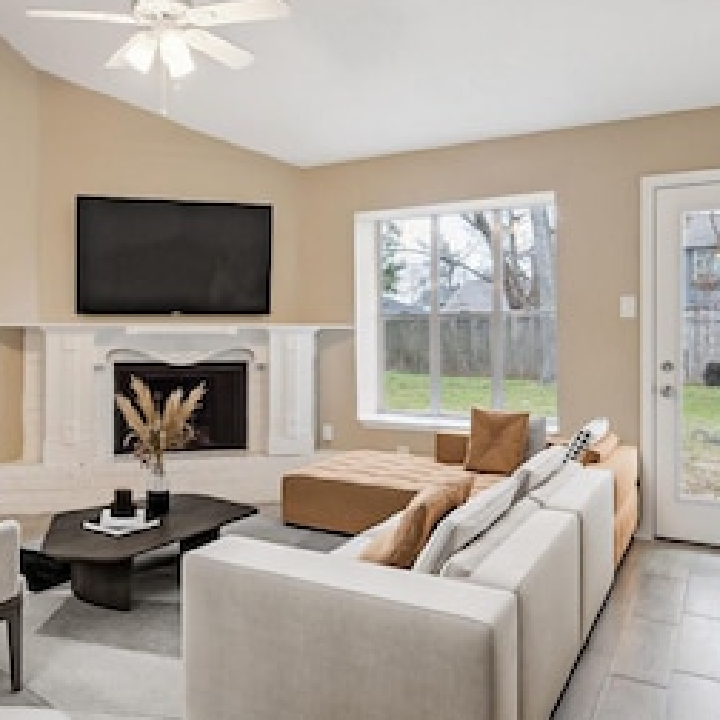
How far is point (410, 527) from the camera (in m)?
2.354
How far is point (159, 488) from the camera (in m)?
3.586
